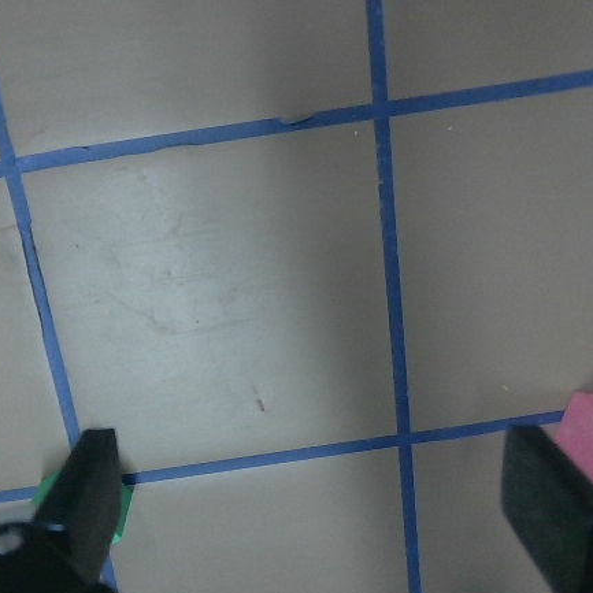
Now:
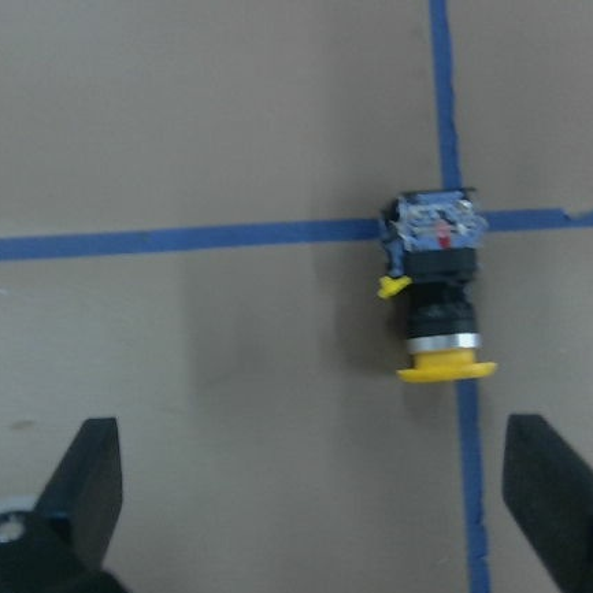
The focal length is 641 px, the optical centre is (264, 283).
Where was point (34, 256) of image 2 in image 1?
[471, 104]
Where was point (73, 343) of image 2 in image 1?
[494, 158]
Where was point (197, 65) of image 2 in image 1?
out of view
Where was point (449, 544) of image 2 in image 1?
out of view
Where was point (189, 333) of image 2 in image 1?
[566, 146]
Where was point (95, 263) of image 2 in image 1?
[508, 105]
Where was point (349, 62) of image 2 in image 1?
out of view
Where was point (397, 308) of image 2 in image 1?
out of view
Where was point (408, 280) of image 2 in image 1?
out of view
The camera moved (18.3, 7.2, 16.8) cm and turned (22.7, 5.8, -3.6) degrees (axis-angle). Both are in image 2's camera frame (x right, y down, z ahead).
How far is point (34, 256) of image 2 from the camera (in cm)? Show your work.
Same point in image 1: (471, 104)
Lens distortion: small
Corrected for the turn = (471, 104) rotated by (-22.7, -5.8, 3.6) degrees = (399, 375)
Disparity in x = 399 - 34 = 365 px
Pixels from centre = 399 - 264 = 135 px
Depth = (focal length * move right - pixels from centre * move ahead) / disparity = (641 * 18.3 - 135 * 16.8) / 365 = (11730.3 - 2268) / 365 = 9462.3 / 365 = 25.9 cm
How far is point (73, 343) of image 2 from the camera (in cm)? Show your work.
Same point in image 1: (494, 158)
Lens distortion: small
Corrected for the turn = (494, 158) rotated by (-22.7, -5.8, 3.6) degrees = (423, 428)
Disparity in x = 423 - 73 = 350 px
Pixels from centre = 423 - 264 = 159 px
Depth = (focal length * move right - pixels from centre * move ahead) / disparity = (641 * 18.3 - 159 * 16.8) / 350 = (11730.3 - 2671.2) / 350 = 9059.1 / 350 = 25.9 cm
